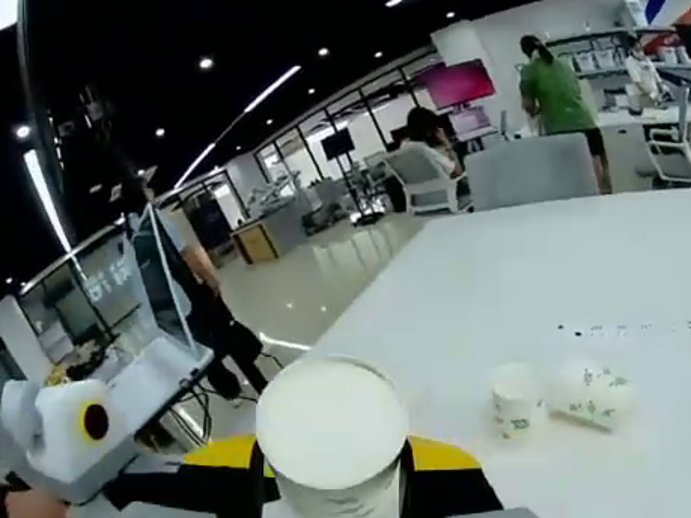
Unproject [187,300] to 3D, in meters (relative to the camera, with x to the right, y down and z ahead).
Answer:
(-0.300, 0.075, 0.544)

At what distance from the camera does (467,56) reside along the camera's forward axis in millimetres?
3514

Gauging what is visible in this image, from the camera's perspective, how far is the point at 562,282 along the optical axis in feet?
1.561

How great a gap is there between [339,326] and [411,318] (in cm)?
17.4

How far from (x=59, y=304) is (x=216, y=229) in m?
3.247

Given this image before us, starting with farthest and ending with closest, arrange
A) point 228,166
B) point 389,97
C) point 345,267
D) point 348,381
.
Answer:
point 228,166
point 389,97
point 345,267
point 348,381

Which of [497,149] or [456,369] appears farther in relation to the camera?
[497,149]

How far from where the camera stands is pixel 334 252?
388.3 cm

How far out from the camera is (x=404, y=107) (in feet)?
15.602

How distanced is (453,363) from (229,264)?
6018 millimetres

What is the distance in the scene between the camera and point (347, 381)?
10.5 centimetres

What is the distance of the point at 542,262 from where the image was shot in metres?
0.560

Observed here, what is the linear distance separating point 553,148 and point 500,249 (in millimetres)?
427

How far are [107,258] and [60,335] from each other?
1.602 metres

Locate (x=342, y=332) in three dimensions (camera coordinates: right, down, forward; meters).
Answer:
(-0.006, 0.155, 0.658)

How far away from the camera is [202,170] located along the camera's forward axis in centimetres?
554.3

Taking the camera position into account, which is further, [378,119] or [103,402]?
[378,119]

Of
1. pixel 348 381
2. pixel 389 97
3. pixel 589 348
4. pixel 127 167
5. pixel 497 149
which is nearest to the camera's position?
pixel 348 381

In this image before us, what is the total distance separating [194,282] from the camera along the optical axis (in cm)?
55.9

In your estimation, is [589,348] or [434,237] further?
[434,237]

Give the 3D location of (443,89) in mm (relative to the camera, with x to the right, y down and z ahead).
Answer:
(847, -1468, 2349)

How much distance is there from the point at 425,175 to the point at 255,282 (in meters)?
2.880

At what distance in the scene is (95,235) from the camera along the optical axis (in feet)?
13.471
